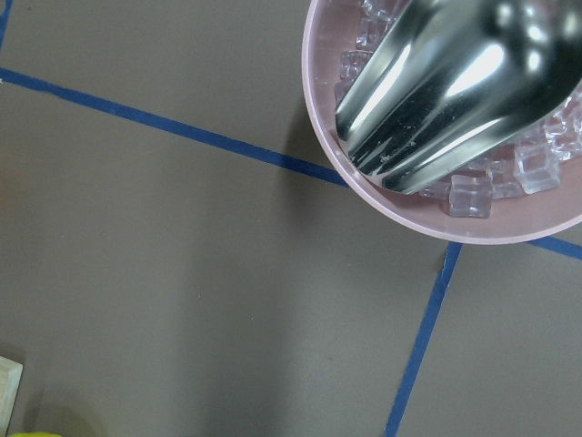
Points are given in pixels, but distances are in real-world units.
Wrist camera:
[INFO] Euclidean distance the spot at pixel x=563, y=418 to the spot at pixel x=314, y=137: 0.293 meters
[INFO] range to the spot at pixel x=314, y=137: 0.330 meters
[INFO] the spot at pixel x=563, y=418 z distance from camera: 0.327 meters
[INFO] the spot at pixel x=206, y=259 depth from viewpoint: 0.342 meters
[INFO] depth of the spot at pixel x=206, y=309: 0.344 meters
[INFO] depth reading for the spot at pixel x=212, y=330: 0.345 meters
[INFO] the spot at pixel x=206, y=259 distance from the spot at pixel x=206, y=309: 0.041 meters
